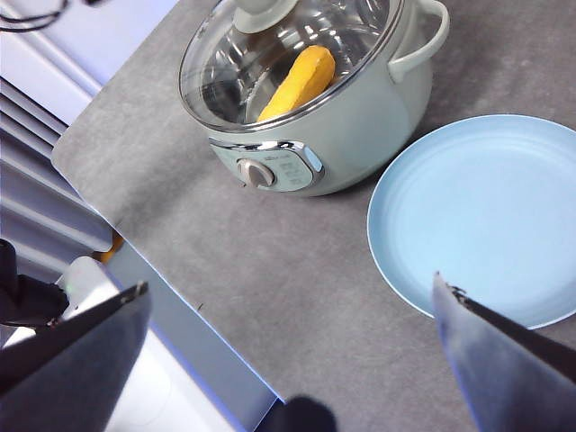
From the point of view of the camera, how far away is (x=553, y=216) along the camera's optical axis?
13.12 inches

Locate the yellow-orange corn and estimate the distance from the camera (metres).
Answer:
[301,80], 0.427 metres

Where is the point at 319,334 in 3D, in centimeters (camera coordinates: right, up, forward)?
(2.2, -11.2, 38.1)

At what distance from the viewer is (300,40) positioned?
48.9 centimetres

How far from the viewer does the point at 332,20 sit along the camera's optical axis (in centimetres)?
46.0

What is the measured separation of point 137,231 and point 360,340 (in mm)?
352

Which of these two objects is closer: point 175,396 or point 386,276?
point 386,276

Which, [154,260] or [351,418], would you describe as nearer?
[351,418]

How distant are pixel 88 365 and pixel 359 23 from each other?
43.4 cm

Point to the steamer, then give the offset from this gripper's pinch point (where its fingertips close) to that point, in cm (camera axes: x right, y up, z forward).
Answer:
(342, 126), offset (4.1, 10.2, 21.6)

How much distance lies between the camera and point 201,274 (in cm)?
47.8

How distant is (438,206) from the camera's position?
38.1 cm

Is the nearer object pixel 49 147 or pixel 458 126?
pixel 458 126

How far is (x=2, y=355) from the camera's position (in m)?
0.082

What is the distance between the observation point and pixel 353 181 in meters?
0.409

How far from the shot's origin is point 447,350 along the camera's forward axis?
122 mm

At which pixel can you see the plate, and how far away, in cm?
[486, 217], 35.7 cm

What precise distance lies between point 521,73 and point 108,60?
1.336 metres

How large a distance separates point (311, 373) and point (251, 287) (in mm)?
114

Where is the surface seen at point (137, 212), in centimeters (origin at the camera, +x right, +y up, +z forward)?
(-22.5, 0.3, 58.0)
